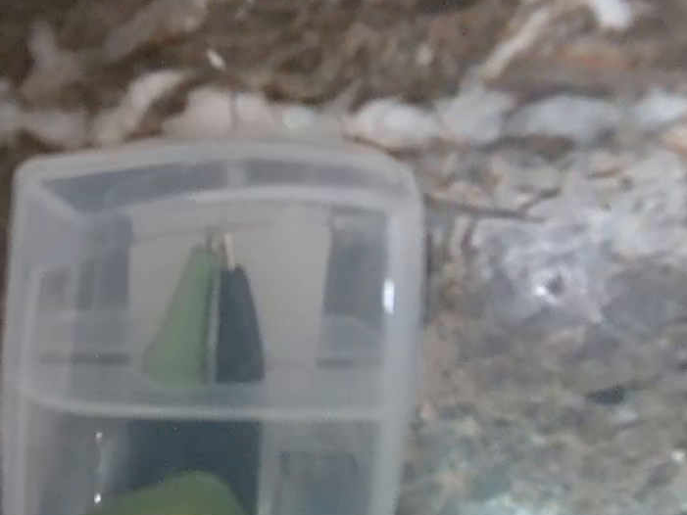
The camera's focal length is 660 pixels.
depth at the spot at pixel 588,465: 104 mm
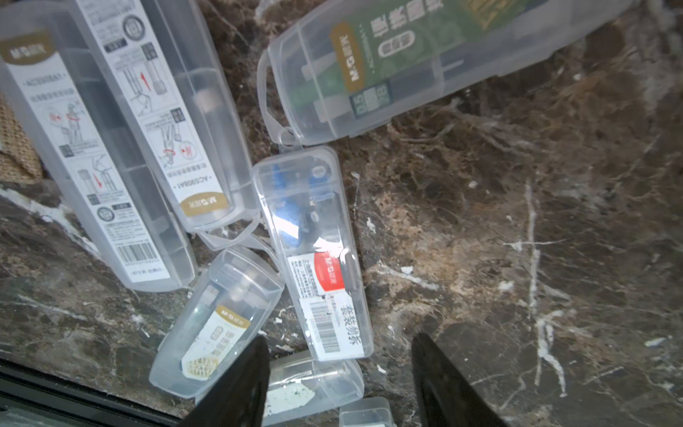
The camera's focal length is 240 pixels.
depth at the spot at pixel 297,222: 120 mm
